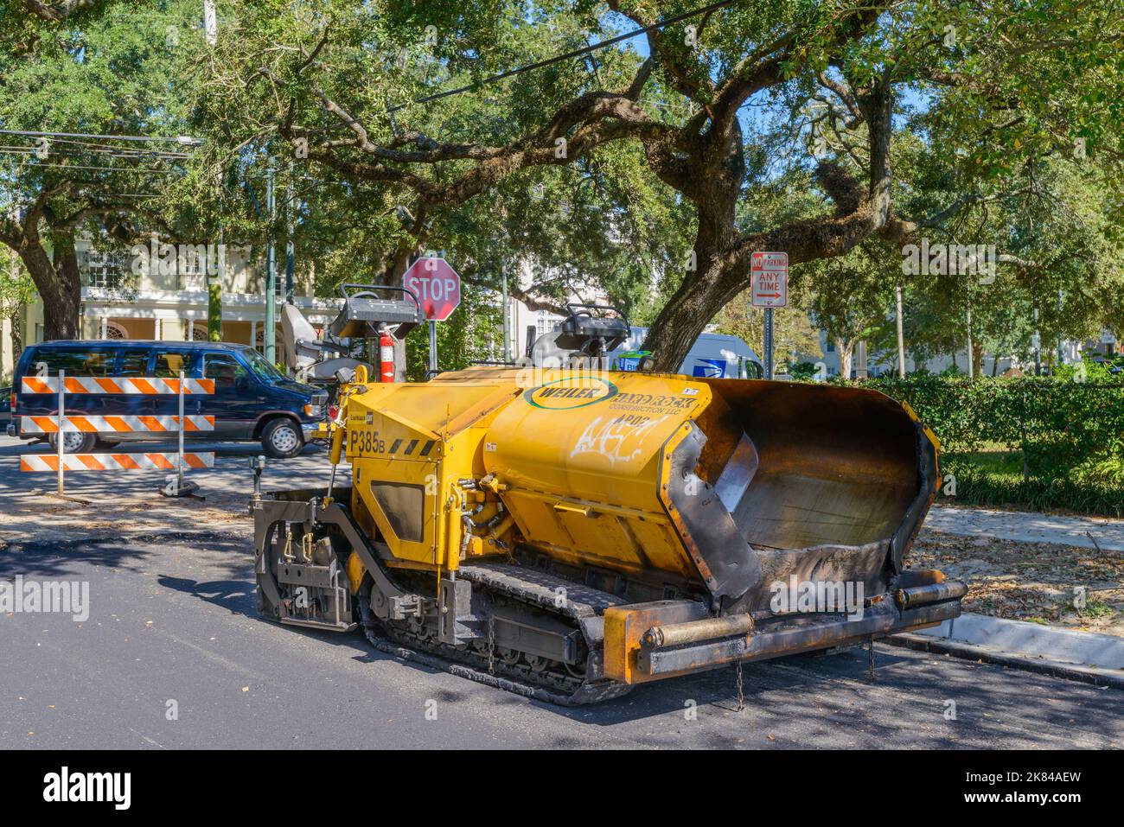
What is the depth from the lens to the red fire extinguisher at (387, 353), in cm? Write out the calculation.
Edges: (386, 330), (387, 382)
Actual span parallel to the image plane ≈ 38.5 cm
Apparent span = √((387 − 386)² + (382 − 330)²) = 52 px
Focal length ≈ 1070 px
Depth = focal length × actual span ÷ apparent span = 1070 × 38.5 ÷ 52 = 792.2 cm
